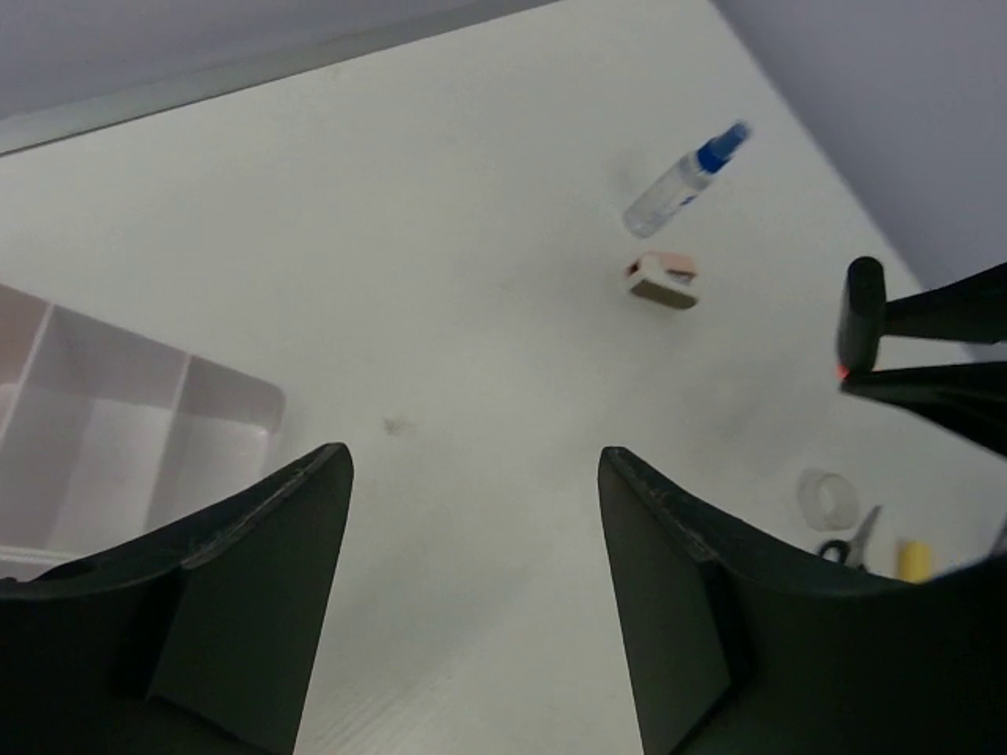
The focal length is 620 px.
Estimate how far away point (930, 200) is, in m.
0.703
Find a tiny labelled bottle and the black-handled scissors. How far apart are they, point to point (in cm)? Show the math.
Tiny labelled bottle: at (694, 172), depth ≈ 47.1 cm
Black-handled scissors: at (844, 551), depth ≈ 52.8 cm
Gap in the image plane ≈ 34.2 cm
Depth gap = 52.8 - 47.1 = 5.7 cm
Total distance = √(gap in the image plane² + depth gap²) = √(34.2² + 5.7²) = 34.7 cm
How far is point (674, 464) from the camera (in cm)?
48.3
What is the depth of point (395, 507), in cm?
38.4
